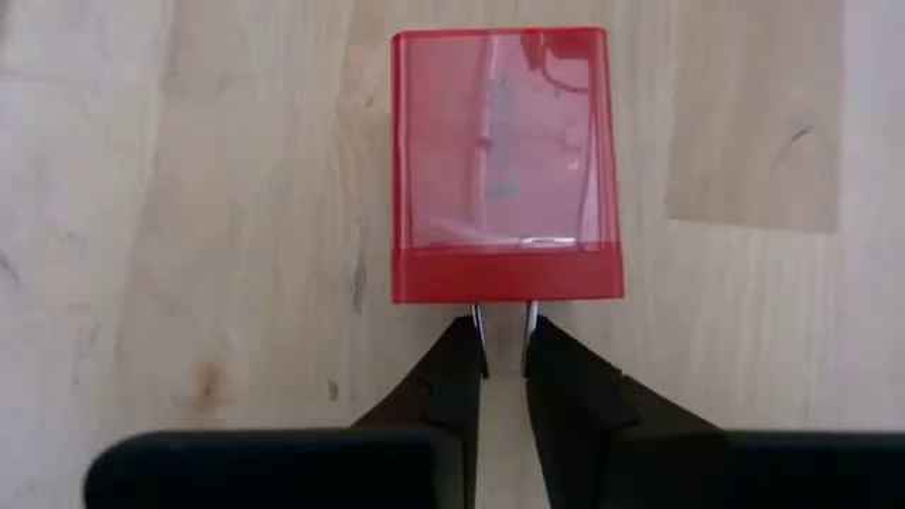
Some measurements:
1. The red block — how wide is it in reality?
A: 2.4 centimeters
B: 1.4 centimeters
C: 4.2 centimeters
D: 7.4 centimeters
C: 4.2 centimeters
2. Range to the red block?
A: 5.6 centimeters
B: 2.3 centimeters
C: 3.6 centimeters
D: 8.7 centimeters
D: 8.7 centimeters
